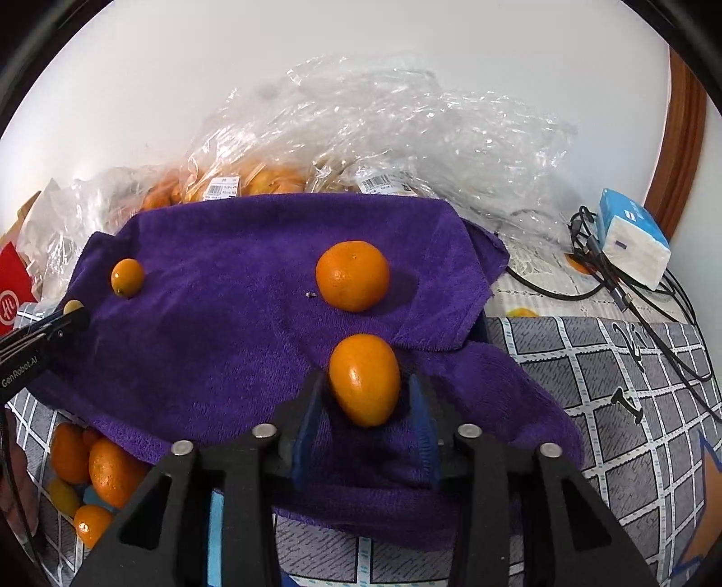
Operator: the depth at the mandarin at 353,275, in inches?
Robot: Close to 5.7 inches.
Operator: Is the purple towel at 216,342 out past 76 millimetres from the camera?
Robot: yes
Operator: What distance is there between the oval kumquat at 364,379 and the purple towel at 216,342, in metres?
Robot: Roughly 0.100 metres.
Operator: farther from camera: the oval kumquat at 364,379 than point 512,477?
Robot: yes
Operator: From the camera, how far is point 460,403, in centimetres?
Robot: Roughly 10.8 centimetres.
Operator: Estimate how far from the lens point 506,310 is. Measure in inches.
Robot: 6.9 inches, roughly.
